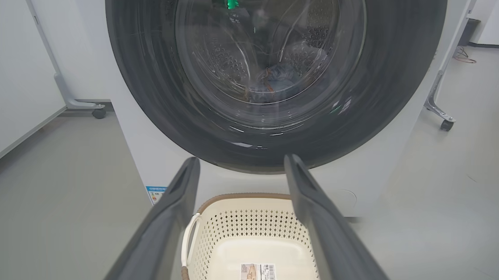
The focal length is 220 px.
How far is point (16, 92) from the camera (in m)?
0.761
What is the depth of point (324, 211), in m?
0.075
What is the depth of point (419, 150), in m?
0.871
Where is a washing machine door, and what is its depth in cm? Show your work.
Pixel: (139, 77)
Edges: (119, 69), (427, 69)
Apparent size = 427 − 119 = 308 px
Physical size ≈ 48.8 cm
Distance = focal length × physical size / apparent size = 220 × 48.8 / 308 = 34.9 cm
